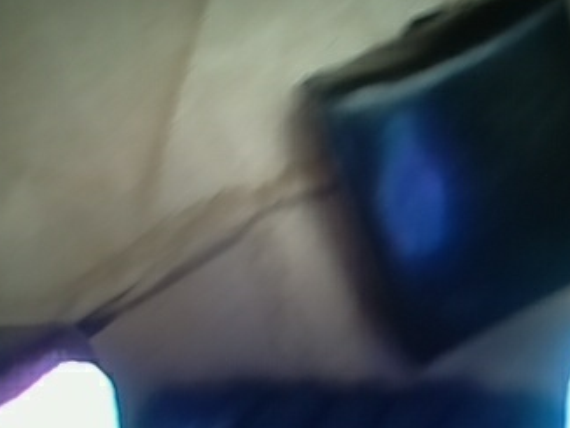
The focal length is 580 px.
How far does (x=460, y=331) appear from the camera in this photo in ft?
0.282

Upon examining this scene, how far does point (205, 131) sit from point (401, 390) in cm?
5.6

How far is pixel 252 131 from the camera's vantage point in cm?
10.3

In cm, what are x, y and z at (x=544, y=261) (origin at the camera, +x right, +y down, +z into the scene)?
(3.8, 0.7, 8.4)

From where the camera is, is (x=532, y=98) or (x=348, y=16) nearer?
(x=532, y=98)

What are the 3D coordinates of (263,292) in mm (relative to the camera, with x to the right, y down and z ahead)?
(-4, 14, 103)

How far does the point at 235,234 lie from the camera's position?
10.3cm

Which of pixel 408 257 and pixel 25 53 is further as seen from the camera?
pixel 25 53

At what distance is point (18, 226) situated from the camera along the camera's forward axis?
4.03 inches

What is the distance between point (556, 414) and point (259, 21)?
0.287 feet

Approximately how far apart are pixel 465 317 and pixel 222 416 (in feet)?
0.139

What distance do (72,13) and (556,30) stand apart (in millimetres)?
83

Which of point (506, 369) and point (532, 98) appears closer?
point (532, 98)

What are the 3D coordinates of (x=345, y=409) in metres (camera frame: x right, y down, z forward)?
(0.010, 0.032, 0.097)

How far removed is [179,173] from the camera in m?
0.103

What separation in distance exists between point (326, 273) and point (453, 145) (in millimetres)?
35

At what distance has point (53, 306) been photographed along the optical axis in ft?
0.335

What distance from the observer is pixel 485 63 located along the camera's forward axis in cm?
7.7

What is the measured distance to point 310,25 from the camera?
0.103 meters

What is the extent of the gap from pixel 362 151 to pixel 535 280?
0.109 ft

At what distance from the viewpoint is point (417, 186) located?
0.080 meters
